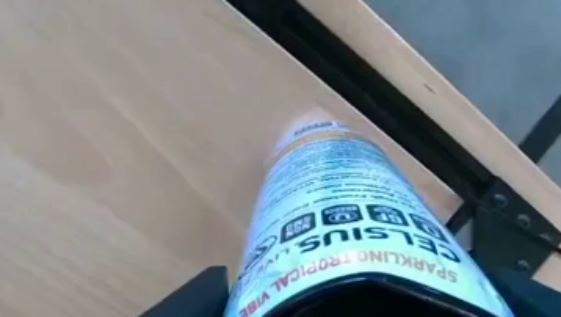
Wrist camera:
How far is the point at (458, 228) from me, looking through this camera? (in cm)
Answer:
27.6 centimeters, roughly.
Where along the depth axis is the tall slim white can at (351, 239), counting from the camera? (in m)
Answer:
It's 0.083 meters away.
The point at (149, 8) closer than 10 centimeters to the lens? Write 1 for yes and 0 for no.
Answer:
0
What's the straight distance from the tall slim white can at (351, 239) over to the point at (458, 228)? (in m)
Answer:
About 0.213 meters.
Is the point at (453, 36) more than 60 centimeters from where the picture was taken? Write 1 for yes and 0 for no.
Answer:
1
